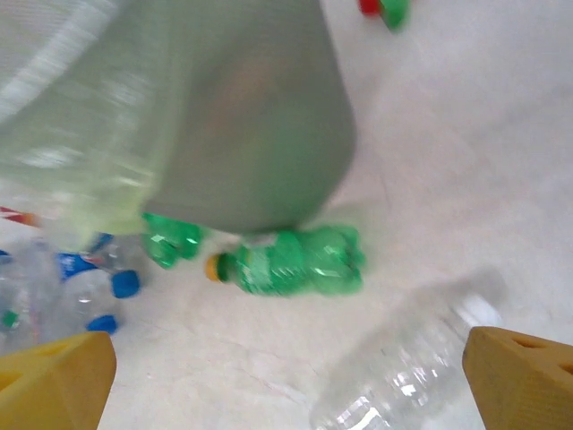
**Question:** Looking at the picture, what's the actual width of the green bottle @ (287, 263), in millimetres?
**Answer:** 57

**Question:** Range to the blue cap @ (126, 284), in millimetres?
**Answer:** 392

